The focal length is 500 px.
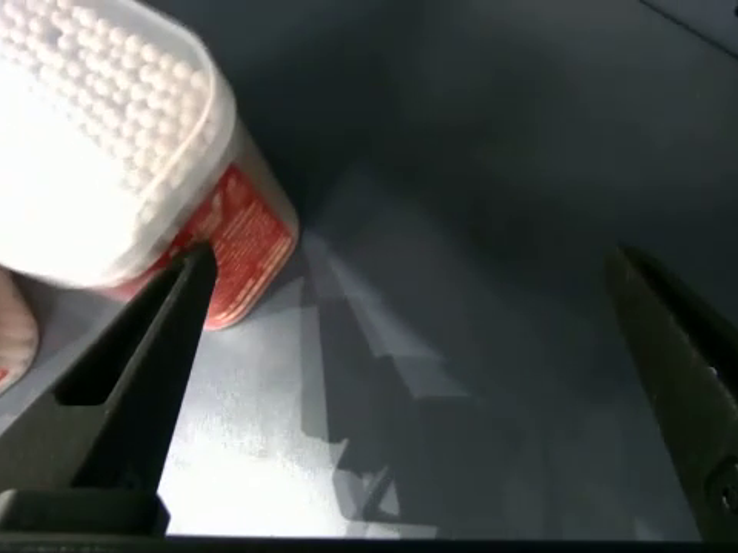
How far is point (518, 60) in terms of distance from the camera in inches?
7.43

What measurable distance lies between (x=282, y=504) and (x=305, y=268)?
7.5 centimetres

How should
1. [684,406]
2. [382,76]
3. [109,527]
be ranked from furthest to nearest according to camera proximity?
[382,76] > [684,406] > [109,527]

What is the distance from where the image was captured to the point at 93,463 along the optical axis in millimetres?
69

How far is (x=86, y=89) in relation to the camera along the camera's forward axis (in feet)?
0.362

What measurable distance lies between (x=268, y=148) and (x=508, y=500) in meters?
0.144

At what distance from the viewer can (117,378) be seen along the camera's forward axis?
0.087 meters

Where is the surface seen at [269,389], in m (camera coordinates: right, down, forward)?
(-0.032, 0.037, 0.163)

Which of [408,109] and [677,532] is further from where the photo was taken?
[408,109]

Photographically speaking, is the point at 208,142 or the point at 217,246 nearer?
the point at 208,142

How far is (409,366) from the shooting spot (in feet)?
0.527

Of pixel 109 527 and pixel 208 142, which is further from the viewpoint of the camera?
pixel 208 142

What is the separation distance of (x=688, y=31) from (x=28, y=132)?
213mm

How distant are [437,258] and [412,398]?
0.153 feet

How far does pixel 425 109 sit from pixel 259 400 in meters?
0.118

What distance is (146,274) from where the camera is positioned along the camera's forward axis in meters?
0.113

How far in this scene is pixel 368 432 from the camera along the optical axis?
15.6 cm

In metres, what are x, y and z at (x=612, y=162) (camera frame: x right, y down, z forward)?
(0.084, -0.039, 0.174)

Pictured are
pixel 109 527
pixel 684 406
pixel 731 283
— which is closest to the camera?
pixel 109 527

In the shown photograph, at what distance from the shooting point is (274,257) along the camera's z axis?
16.3cm

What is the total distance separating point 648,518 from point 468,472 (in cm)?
5.1

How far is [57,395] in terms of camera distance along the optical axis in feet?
0.255

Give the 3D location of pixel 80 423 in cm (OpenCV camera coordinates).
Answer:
(-4.2, 2.1, 7.3)
